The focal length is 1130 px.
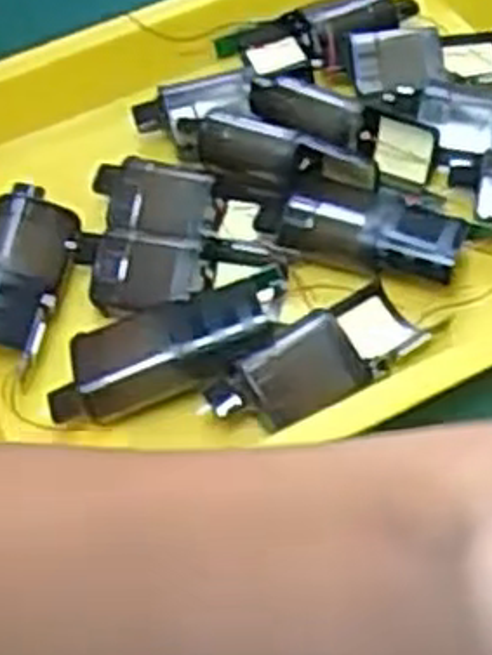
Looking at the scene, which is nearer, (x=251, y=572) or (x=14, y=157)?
(x=251, y=572)

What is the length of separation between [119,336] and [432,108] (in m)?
0.18

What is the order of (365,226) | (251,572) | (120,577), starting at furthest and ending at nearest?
(365,226)
(120,577)
(251,572)

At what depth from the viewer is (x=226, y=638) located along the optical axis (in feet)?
0.79

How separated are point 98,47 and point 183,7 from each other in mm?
46

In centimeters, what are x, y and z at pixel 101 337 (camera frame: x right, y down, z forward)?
(-5.6, 0.4, 44.9)

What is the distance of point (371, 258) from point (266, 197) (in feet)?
0.20

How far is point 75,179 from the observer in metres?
0.56

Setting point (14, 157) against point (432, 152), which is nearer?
point (432, 152)

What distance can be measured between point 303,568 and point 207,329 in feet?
0.71

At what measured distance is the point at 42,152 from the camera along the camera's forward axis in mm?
561

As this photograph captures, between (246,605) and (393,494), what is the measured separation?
4.4 cm

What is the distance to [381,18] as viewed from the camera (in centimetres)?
55.1

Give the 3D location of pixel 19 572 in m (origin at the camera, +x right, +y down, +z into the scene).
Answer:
(-0.052, 0.057, 0.271)

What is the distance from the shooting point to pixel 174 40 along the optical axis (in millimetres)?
566

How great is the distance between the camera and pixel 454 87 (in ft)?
1.69

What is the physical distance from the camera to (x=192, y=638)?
0.806ft

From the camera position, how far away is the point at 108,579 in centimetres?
25.4

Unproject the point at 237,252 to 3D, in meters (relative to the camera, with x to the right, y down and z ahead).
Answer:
(-0.003, -0.032, 0.481)

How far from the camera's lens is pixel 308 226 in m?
0.48

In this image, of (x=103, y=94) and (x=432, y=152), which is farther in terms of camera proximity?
(x=103, y=94)

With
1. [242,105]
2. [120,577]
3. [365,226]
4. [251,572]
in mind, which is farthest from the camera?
[242,105]

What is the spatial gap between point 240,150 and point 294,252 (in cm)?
5.2
